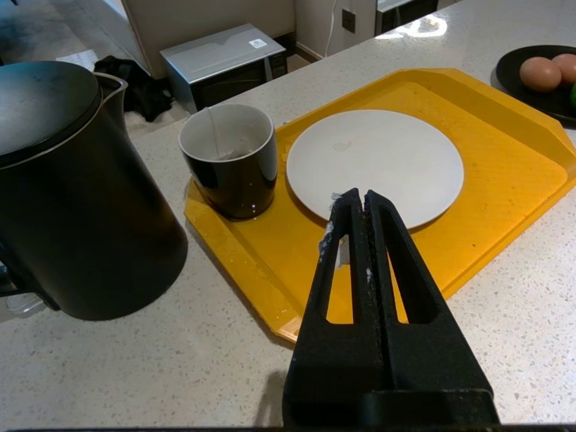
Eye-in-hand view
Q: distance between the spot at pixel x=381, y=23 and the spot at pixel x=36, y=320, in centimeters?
That's roughly 216.0 centimeters.
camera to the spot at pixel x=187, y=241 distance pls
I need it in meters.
That's 0.423 meters.
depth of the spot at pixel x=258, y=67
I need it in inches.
I'd say 71.0 inches.
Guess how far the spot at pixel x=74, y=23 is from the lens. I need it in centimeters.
Around 267.8 centimeters.
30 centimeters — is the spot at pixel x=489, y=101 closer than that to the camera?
No
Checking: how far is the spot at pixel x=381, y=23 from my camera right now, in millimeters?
The depth is 2064 millimeters.
